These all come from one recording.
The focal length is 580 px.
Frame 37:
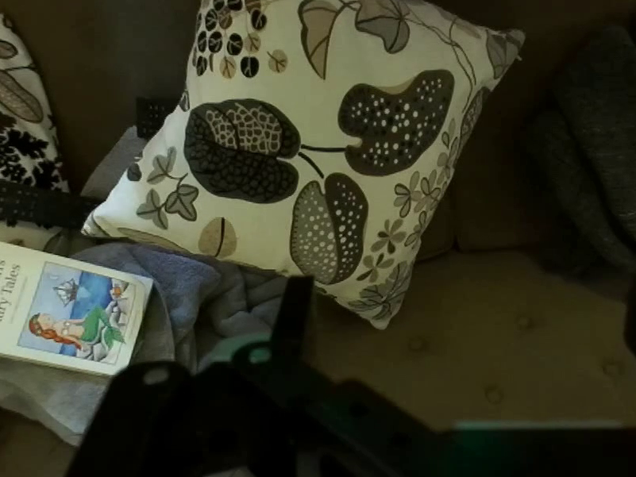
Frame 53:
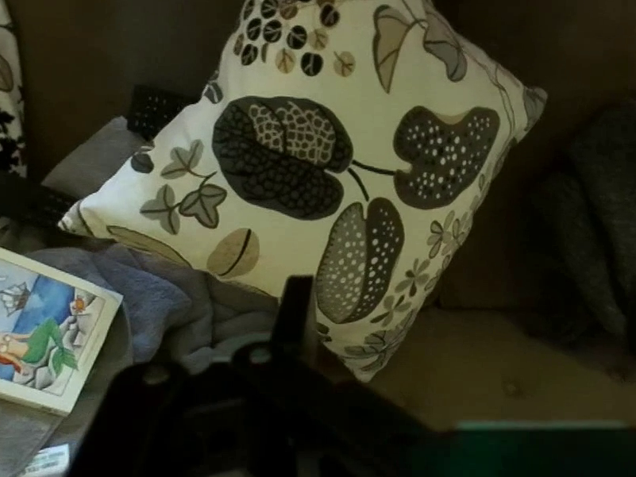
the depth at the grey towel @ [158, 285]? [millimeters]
709 millimeters
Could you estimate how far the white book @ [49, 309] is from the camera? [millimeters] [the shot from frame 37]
733 millimeters
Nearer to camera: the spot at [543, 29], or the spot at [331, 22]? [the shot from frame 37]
The spot at [331, 22]
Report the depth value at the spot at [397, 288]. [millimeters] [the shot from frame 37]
779 millimeters
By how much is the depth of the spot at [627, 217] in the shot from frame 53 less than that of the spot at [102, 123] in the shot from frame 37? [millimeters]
108 millimeters
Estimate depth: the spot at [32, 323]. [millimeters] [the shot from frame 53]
597 millimeters
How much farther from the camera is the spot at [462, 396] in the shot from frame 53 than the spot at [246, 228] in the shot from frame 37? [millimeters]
135 millimeters
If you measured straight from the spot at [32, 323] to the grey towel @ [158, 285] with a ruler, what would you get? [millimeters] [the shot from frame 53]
147 millimeters
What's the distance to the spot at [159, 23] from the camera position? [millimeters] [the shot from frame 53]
685 millimeters
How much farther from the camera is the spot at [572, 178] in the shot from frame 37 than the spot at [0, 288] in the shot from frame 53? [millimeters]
154 millimeters
